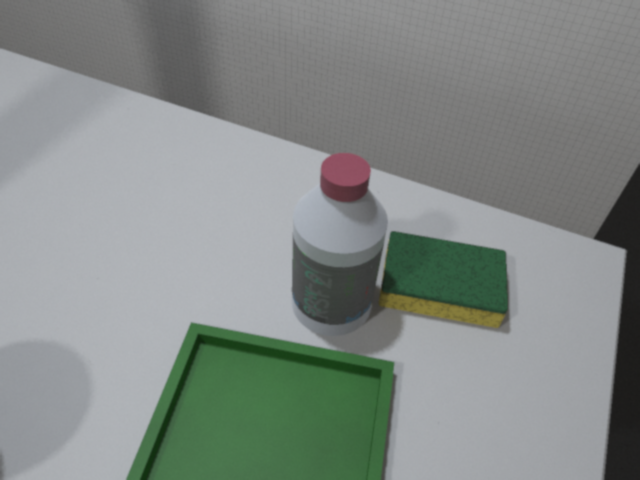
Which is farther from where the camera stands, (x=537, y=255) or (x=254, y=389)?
(x=537, y=255)

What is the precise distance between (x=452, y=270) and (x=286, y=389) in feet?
0.506

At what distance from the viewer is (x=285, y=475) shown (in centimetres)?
34.8

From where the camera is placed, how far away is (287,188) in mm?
522

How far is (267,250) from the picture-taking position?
0.471m

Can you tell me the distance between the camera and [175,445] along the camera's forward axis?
357mm

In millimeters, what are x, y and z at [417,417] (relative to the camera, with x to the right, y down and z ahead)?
(65, 119, 380)

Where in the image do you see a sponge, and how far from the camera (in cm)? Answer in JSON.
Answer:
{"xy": [445, 279], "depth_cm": 42.8}

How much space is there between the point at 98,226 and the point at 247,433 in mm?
227

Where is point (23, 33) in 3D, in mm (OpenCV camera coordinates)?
(-451, -314, 864)

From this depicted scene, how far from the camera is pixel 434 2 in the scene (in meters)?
0.575

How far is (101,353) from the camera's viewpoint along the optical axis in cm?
40.1

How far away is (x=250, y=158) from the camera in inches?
21.56

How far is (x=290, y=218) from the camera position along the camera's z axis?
497 mm

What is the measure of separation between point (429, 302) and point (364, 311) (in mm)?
50

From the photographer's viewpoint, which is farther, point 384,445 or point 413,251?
point 413,251

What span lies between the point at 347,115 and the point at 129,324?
1.346 ft

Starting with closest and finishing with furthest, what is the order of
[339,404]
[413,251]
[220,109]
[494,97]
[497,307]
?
[339,404] < [497,307] < [413,251] < [494,97] < [220,109]
